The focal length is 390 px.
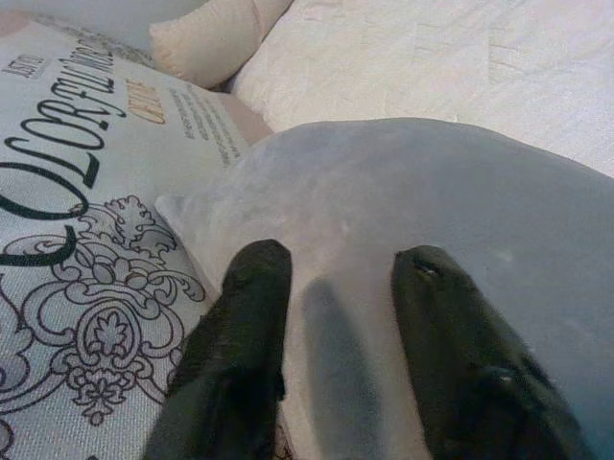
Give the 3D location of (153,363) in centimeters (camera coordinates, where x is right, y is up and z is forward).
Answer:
(-7.0, -6.0, 17.8)

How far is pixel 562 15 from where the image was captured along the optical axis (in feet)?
1.223

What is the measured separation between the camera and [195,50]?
2.935 ft

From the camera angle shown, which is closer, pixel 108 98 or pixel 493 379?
pixel 493 379

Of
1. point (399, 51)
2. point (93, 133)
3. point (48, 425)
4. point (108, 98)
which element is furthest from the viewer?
point (399, 51)

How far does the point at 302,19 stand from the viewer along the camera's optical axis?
855 mm

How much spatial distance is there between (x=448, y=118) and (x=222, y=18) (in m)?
0.689

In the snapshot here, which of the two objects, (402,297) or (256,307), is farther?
(402,297)

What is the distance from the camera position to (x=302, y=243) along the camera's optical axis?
0.155 meters

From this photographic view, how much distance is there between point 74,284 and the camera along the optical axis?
7.55 inches

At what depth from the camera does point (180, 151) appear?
1.288ft

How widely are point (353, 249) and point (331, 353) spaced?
0.124 ft

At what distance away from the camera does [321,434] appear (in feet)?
0.346

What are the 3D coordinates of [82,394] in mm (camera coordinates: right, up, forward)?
(-88, -64, 153)

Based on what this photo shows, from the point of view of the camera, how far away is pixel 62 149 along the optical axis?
28.4 centimetres

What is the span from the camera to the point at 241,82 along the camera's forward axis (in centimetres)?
97.0

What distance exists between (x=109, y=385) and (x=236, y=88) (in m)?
0.924

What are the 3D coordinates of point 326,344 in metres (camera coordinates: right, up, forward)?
(0.006, -0.034, 0.116)

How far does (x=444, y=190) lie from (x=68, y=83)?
42.3 cm

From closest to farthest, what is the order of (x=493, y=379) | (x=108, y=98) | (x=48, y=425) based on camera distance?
(x=493, y=379)
(x=48, y=425)
(x=108, y=98)

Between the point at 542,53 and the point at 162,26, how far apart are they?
0.843 meters

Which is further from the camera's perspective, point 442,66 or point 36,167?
point 442,66

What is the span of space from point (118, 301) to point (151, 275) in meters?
0.030
